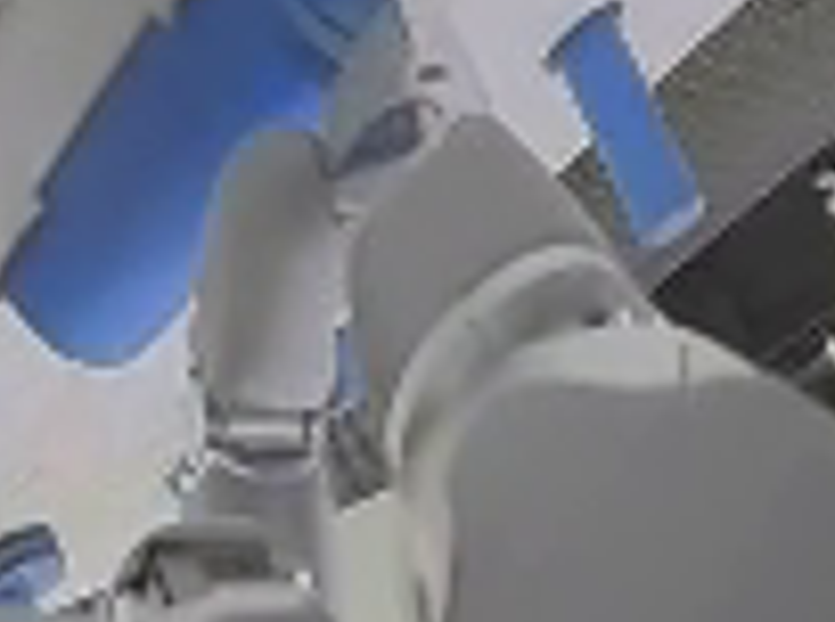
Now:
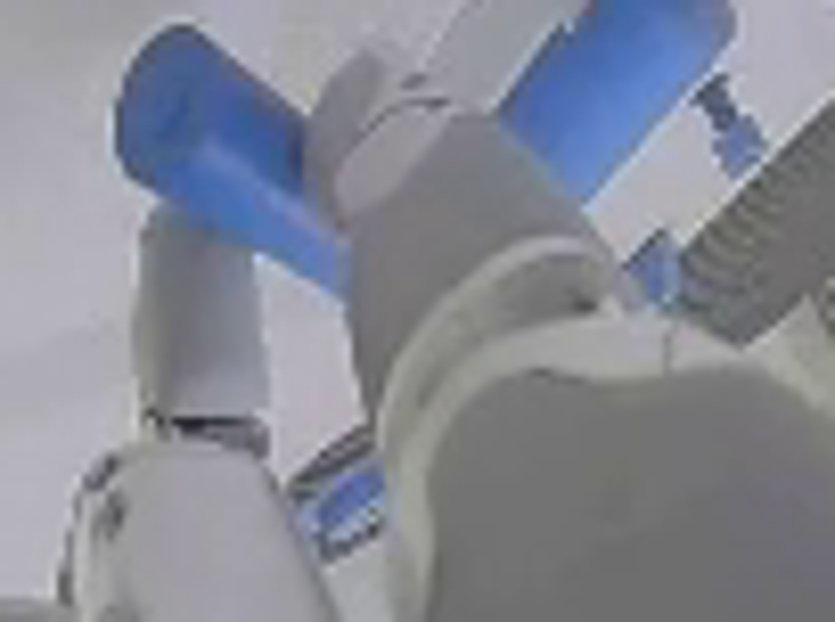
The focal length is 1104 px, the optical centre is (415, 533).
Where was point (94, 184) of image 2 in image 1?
out of view
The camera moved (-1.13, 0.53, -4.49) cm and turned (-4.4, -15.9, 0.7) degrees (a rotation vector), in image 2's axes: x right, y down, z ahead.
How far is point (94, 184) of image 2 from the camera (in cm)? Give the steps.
In image 1: out of view, so can't triangulate
Depth ≈ 18.0 cm
